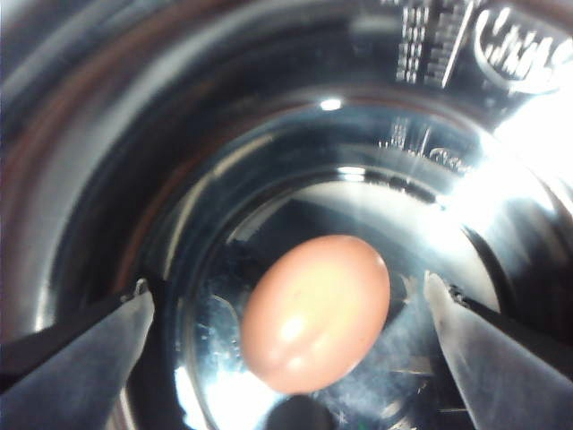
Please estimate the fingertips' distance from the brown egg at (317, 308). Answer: Around 1.4 centimeters to the brown egg at (317, 308).
